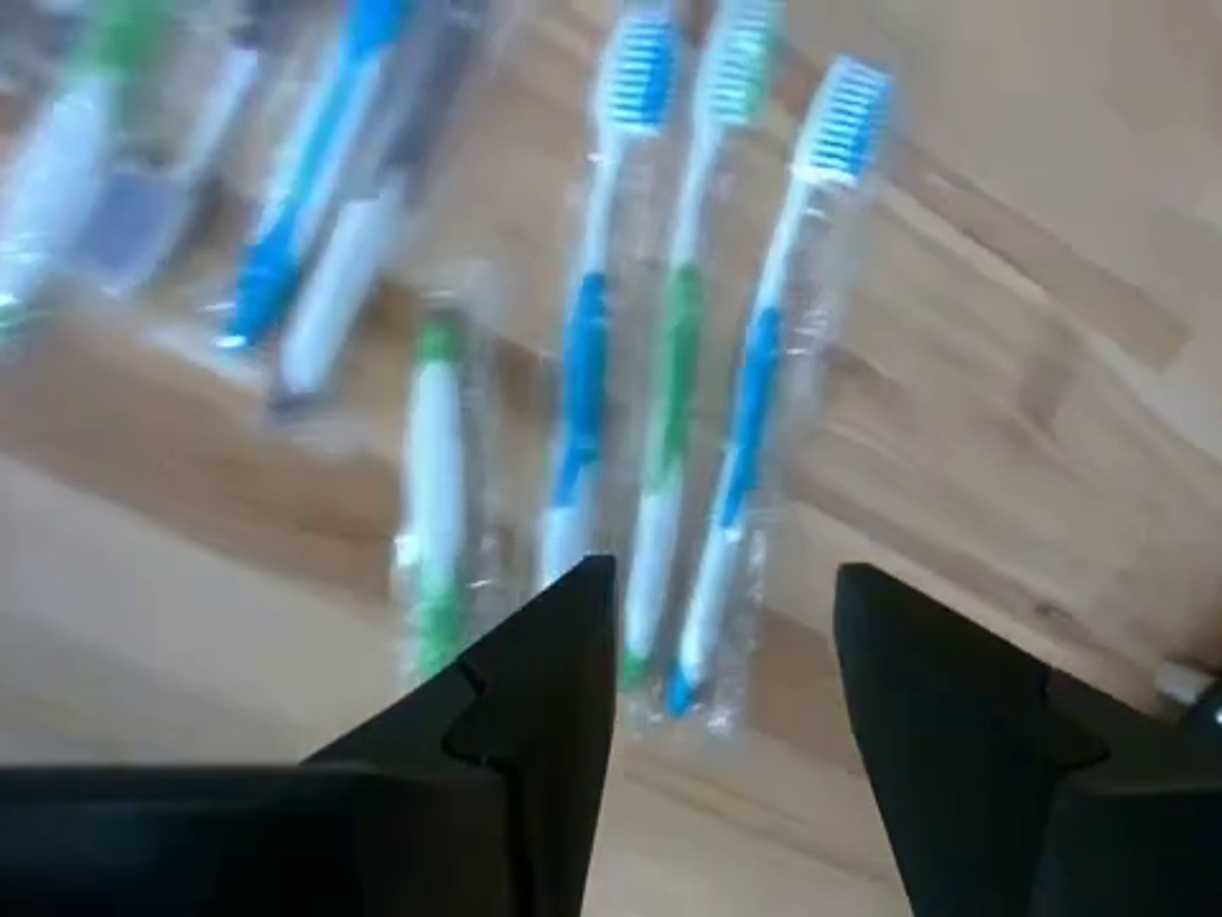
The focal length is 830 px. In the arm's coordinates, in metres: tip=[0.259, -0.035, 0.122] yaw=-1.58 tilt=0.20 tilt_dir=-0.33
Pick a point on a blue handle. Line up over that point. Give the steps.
Blue handle: at (589, 322)
Spot straight below the gripper: (681, 466)
Offset right in the image ~ -0.024 m
Offset up in the image ~ 0.040 m
Image right, in the arm's axes = (cos(yaw), sin(yaw)) = (cos(-1.58), sin(-1.58)) = (-0.009, -1.000)
Image up, in the arm's axes = (-sin(yaw), cos(yaw)) = (1.000, -0.009)
Move = offset right * image right + offset up * image up = -0.024 * (-0.009, -1.000) + 0.040 * (1.000, -0.009) = (0.040, 0.024) m
Goal = tip + move = (0.259, -0.035) + (0.040, 0.024) = (0.299, -0.011) m
Length of the move = sqrt(0.040**2 + 0.024**2) = 0.047 m
Lined up before moving (within 0.02 m)? 0.047 >= 0.02, so no
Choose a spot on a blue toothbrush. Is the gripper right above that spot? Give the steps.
Blue toothbrush: at (836, 149)
Spot straight below the gripper: (681, 466)
Offset right in the image ~ 0.041 m
Offset up in the image ~ 0.085 m
Image right, in the arm's axes = (cos(yaw), sin(yaw)) = (cos(-1.58), sin(-1.58)) = (-0.009, -1.000)
Image up, in the arm's axes = (-sin(yaw), cos(yaw)) = (1.000, -0.009)
Move = offset right * image right + offset up * image up = 0.041 * (-0.009, -1.000) + 0.085 * (1.000, -0.009) = (0.085, -0.042) m
Goal = tip + move = (0.259, -0.035) + (0.085, -0.042) = (0.344, -0.077) m
Length of the move = sqrt(0.085**2 + (-0.042)**2) = 0.095 m
Lined up (within 0.02 m)? 0.095 >= 0.02, so no
